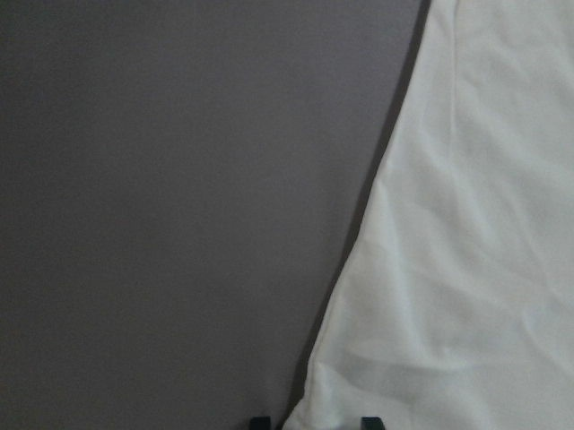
The 3D distance between the point at (239, 306) and the point at (507, 91) comes to 13.5 centimeters.
Looking through the camera, the point at (149, 411) is about 14.7 centimeters away.
In camera coordinates, the point at (523, 134) has a depth of 16.8 centimeters.
The point at (96, 309) and the point at (510, 103) differ in depth, and the closer of them is the point at (96, 309).
The depth of the point at (507, 91) is 16.7 centimeters.
The segment joining the point at (510, 103) and the point at (149, 411) has a length of 18.1 centimeters.
The distance from the camera to the point at (172, 180) comes out to 14.8 centimeters.
